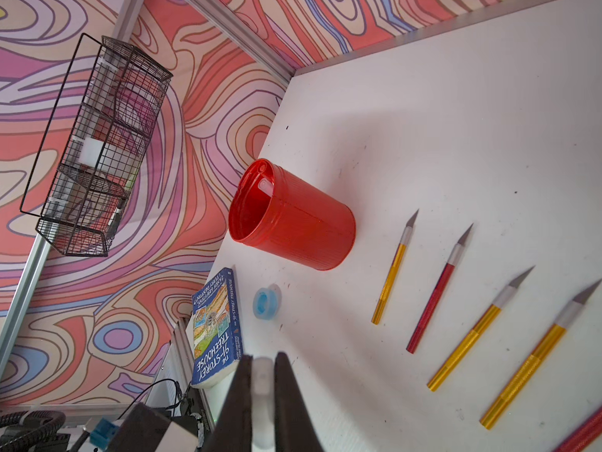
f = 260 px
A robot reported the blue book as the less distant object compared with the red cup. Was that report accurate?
no
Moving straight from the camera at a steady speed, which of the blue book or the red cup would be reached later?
the blue book
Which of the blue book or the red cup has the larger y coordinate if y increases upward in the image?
the red cup
